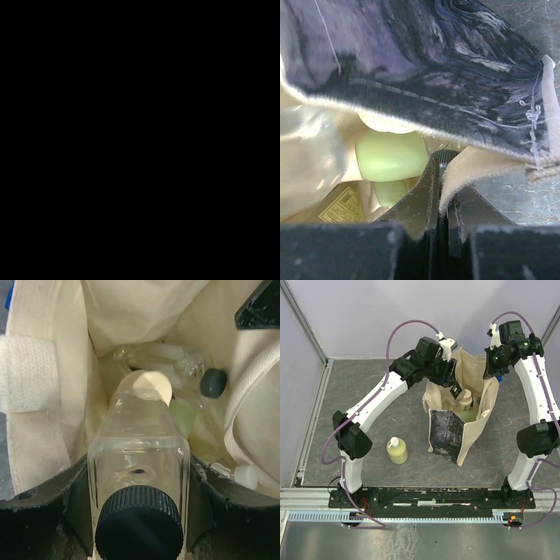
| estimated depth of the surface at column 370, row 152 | 32.3 centimetres |
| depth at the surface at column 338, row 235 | 3.5 centimetres |
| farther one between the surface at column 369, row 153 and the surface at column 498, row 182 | the surface at column 498, row 182 |
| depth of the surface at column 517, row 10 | 33.5 centimetres |
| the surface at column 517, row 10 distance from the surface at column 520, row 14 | 0.6 centimetres |
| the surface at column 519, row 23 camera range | 34.0 centimetres |
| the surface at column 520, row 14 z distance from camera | 33.6 centimetres |
